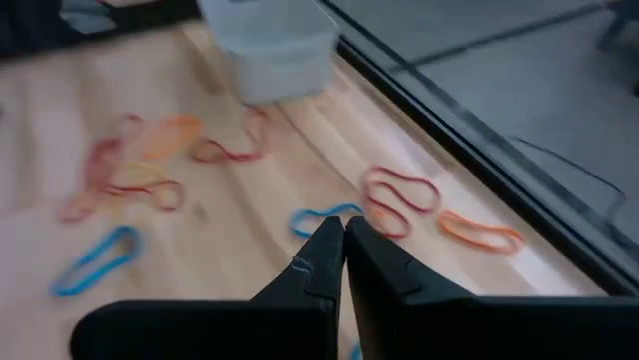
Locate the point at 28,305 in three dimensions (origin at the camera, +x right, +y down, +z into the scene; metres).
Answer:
(-0.230, 0.102, 0.257)

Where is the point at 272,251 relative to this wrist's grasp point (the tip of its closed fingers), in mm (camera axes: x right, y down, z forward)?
(-51, 49, 186)

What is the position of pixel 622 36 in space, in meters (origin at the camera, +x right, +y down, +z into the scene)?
(2.235, -1.028, 2.353)

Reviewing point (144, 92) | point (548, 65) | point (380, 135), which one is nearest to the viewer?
point (380, 135)

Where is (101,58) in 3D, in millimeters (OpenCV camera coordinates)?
(-315, -174, 470)

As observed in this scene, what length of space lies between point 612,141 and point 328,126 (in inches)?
77.58

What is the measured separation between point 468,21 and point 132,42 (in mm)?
2585

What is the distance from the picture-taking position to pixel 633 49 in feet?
7.371

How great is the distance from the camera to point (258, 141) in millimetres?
379

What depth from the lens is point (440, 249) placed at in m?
0.302

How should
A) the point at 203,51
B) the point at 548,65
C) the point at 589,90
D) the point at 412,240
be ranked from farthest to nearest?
1. the point at 548,65
2. the point at 589,90
3. the point at 203,51
4. the point at 412,240

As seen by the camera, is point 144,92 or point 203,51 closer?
point 144,92

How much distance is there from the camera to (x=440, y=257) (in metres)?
0.297

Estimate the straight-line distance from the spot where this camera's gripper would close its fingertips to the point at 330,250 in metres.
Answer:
0.031

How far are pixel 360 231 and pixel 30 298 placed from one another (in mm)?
308

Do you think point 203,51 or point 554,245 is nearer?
point 554,245

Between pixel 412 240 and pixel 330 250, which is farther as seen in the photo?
pixel 412 240

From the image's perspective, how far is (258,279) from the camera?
0.915 feet

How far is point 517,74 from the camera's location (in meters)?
2.007

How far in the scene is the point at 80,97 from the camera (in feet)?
1.361

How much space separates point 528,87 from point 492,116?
0.421m

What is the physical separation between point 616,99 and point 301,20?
2290 millimetres

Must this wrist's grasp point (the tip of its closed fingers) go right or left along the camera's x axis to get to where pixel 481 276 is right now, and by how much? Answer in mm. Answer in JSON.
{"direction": "right", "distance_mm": 136}

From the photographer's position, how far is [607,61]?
2.145m

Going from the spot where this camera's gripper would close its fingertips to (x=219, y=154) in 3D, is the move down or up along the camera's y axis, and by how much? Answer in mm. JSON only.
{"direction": "up", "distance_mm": 44}

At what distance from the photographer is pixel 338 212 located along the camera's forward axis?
0.323 metres

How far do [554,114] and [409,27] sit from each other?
1.116m
